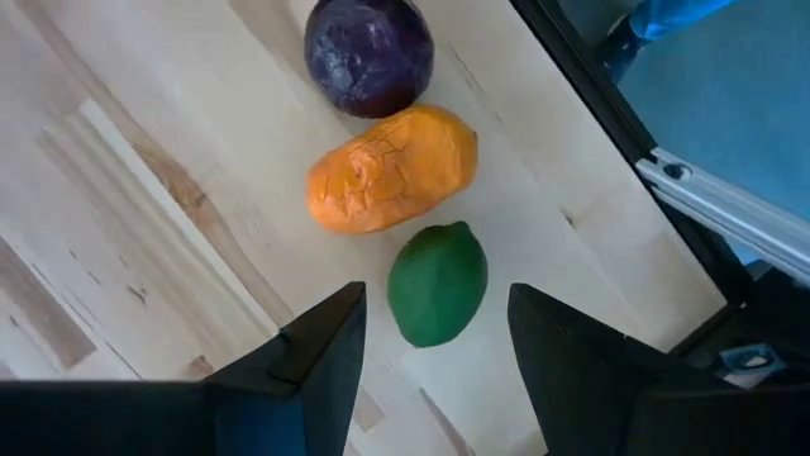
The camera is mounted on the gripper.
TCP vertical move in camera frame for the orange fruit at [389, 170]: up
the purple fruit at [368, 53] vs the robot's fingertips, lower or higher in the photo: higher
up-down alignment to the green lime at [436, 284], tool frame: 4 centimeters down
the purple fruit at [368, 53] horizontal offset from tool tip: 3 centimeters to the left
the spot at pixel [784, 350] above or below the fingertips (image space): below
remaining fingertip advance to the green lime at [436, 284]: 8 centimeters
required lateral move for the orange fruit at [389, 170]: left
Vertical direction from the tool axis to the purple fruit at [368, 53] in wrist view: up
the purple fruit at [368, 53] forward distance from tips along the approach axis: 10 centimeters
